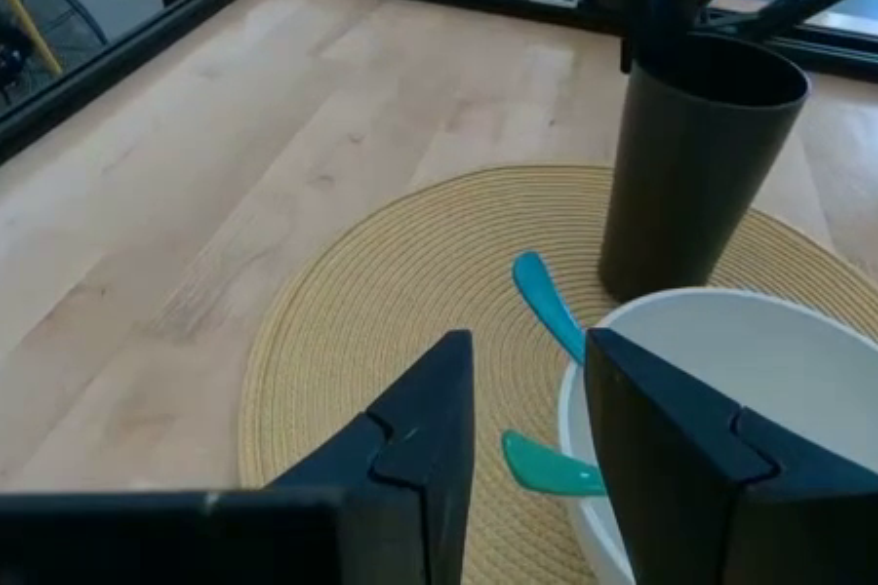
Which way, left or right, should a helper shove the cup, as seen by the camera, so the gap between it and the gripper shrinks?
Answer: Left
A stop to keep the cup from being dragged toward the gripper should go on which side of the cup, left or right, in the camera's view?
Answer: Left
